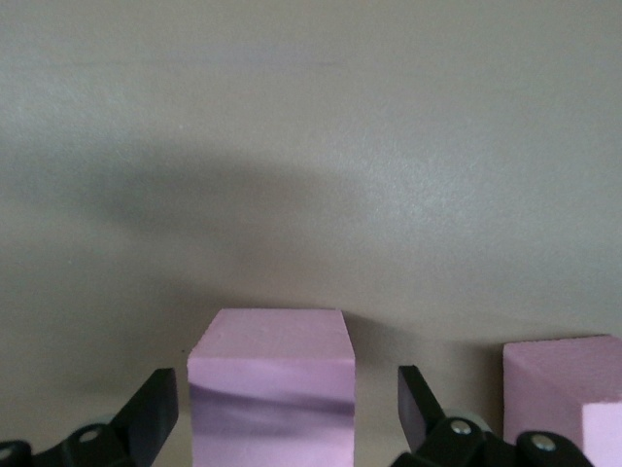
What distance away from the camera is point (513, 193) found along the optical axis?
0.628 feet

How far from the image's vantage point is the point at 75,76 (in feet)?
0.592

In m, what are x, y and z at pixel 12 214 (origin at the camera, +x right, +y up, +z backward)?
(-0.152, 0.010, -0.188)

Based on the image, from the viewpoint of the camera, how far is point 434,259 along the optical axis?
0.195 metres

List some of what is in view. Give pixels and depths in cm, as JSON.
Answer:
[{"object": "light pink block", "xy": [272, 384], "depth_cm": 13.6}]

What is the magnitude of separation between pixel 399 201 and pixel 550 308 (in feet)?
0.330

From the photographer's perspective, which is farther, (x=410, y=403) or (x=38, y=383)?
(x=38, y=383)

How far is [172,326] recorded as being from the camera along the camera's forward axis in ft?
0.645

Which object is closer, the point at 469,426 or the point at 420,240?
the point at 469,426

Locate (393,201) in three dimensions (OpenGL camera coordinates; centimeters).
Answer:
(4.0, 1.7, -19.1)

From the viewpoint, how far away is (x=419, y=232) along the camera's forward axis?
0.634ft

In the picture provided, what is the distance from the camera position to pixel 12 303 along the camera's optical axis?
19.3 cm

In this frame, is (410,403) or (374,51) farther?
(374,51)

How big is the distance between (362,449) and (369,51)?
210 mm

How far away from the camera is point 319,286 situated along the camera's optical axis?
196 mm

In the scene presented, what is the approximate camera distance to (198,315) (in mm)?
196

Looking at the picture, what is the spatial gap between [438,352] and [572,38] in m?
0.171

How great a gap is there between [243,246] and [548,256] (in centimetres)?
15.9
